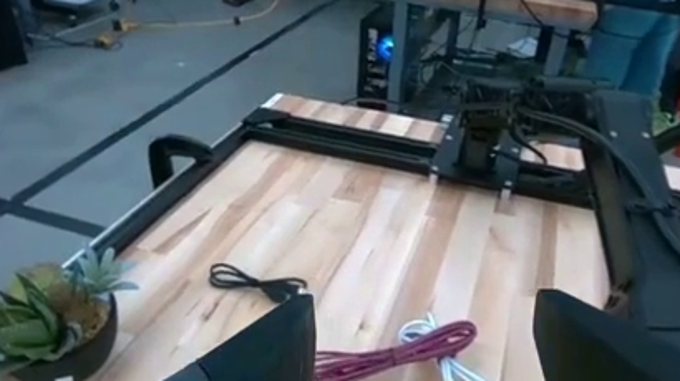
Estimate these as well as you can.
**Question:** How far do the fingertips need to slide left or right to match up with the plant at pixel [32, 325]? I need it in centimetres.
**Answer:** Looks like 27.4 centimetres left.

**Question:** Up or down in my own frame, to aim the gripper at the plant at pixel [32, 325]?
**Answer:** It's down.

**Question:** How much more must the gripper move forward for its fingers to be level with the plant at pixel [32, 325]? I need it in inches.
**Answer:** 10.2 inches from the fingertips.

